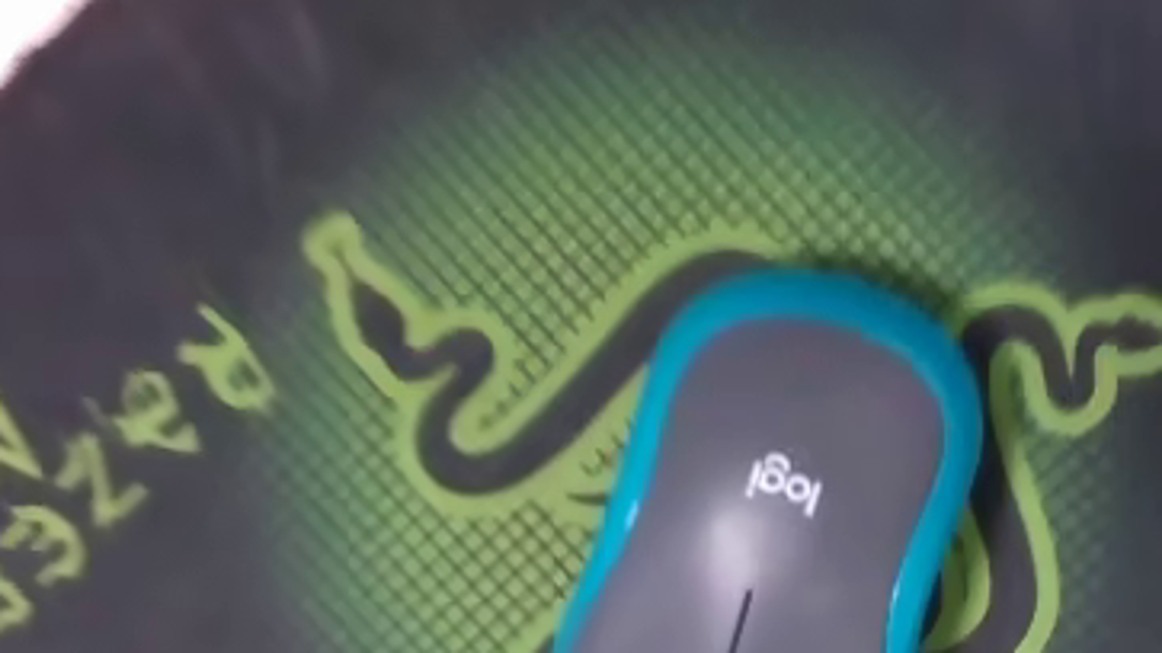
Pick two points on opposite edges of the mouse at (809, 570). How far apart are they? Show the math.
Real size: about 5.2 cm
Endpoints: (607, 515), (929, 603)
Size in pixels = sqrt((929 - 607)^2 + (603 - 515)^2) = 334 px
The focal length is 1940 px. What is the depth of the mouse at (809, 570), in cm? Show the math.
Depth = focal length * real size / size in pixels = 1940 * 5.2 / 334 = 30.2 cm
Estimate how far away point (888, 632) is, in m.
0.301
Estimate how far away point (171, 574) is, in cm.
34.2
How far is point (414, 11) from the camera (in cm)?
32.5
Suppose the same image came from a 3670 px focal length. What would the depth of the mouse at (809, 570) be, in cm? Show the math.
Depth = focal length * real size / size in pixels = 3670 * 5.2 / 334 = 57.1 cm
